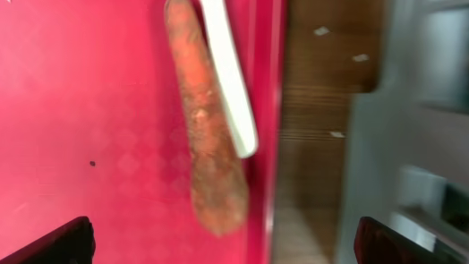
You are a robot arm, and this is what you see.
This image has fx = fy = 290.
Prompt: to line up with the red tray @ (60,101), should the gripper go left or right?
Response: left

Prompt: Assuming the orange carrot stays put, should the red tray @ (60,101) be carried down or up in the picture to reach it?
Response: down

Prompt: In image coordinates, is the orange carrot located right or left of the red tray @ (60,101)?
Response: right

